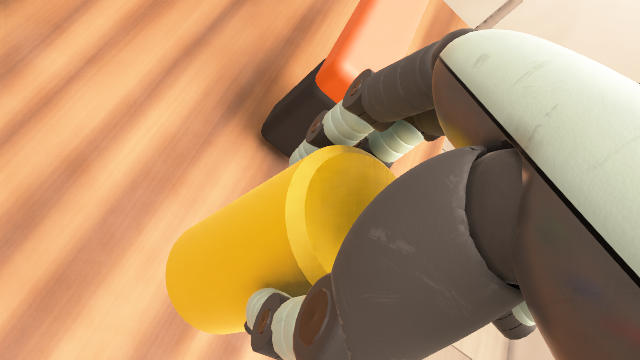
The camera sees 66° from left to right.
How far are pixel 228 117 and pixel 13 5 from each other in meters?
0.180

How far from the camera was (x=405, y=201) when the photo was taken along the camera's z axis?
82mm

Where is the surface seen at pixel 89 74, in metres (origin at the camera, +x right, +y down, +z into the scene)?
(-0.179, -0.082, 0.382)

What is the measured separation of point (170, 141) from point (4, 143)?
0.374ft

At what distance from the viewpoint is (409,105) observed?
0.466 feet

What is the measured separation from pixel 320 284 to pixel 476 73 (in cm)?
5.5

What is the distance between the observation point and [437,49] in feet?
0.415

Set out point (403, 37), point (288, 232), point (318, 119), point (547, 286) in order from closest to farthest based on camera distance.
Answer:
point (547, 286) → point (288, 232) → point (318, 119) → point (403, 37)

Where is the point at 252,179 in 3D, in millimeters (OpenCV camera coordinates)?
(-59, 0, 431)

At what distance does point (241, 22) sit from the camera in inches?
19.02

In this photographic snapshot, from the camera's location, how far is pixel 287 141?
16.71 inches

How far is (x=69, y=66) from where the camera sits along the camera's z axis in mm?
375

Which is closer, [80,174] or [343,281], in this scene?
[343,281]

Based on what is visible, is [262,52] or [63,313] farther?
[262,52]

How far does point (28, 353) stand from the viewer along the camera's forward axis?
30.2cm

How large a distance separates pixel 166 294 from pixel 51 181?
0.112m

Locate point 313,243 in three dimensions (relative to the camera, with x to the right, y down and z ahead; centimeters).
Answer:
(-0.2, 1.9, 14.3)

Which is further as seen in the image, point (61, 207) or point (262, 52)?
point (262, 52)

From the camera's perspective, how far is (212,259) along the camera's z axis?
18.5 centimetres

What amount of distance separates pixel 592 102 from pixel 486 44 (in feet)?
0.116

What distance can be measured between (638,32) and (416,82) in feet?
6.525

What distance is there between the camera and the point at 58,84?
0.366 meters

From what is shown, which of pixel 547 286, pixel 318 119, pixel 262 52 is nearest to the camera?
pixel 547 286
